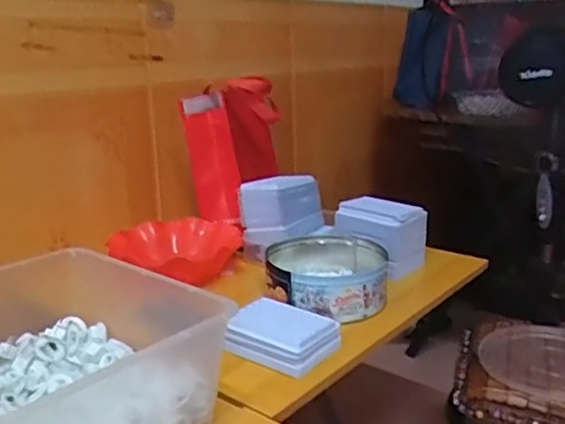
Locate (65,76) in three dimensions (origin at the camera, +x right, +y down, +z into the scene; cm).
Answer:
(-34.0, -21.2, 92.8)

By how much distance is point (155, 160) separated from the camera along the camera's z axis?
1.14 m

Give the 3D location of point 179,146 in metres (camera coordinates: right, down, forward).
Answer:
(-0.197, -0.125, 1.140)

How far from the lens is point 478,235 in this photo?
174.4 centimetres

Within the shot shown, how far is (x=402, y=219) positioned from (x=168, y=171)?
0.47 m

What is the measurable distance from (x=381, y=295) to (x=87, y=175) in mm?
548

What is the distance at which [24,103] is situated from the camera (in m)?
0.91

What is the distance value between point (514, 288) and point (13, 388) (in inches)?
64.37

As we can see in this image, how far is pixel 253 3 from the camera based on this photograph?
108.2 cm

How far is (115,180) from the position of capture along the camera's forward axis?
42.31 inches

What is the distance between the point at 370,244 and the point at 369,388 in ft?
2.16

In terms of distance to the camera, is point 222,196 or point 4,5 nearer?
point 4,5

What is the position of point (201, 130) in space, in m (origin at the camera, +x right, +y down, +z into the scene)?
(-0.136, -0.138, 1.002)

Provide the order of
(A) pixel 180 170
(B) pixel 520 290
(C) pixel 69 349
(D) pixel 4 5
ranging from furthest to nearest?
(B) pixel 520 290, (A) pixel 180 170, (D) pixel 4 5, (C) pixel 69 349

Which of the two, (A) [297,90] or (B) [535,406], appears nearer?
(B) [535,406]

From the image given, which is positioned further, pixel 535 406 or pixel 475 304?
pixel 475 304

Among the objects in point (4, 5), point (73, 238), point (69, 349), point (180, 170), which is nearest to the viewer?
point (69, 349)

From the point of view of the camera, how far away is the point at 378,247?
0.95 metres

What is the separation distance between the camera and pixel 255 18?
43.89 inches

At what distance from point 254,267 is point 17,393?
0.49m

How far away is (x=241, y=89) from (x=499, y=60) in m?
0.45

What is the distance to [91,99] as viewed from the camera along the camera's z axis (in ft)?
3.19

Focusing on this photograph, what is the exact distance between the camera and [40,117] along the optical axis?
3.074 ft
